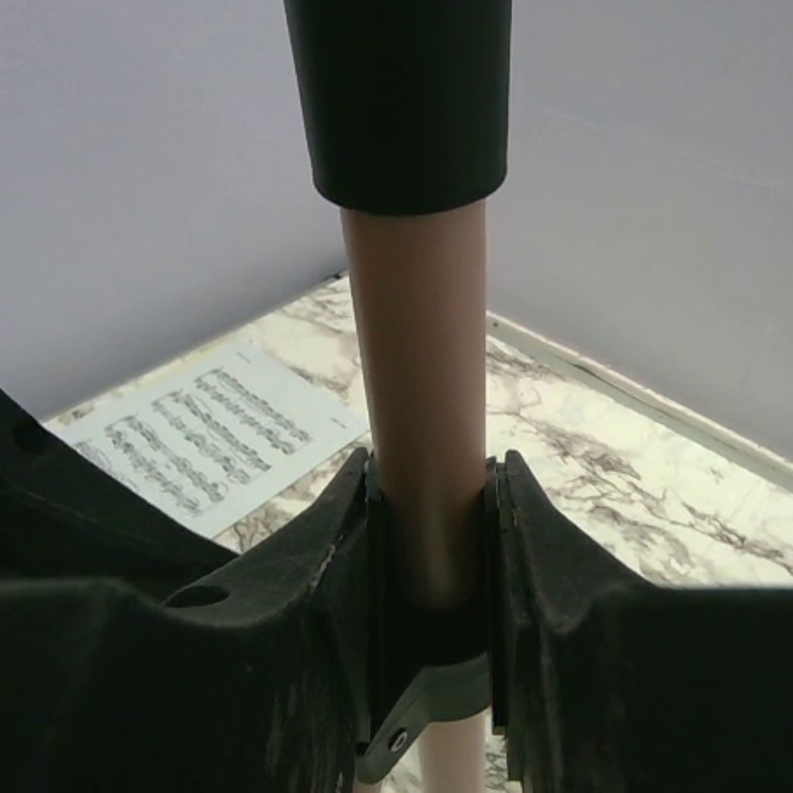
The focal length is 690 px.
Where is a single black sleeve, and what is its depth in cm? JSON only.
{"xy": [395, 77], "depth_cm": 7.2}
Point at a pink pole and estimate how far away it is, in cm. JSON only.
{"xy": [425, 339], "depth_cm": 9.2}
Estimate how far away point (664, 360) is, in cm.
65.0
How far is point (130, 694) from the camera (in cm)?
4.0
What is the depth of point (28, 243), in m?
0.595
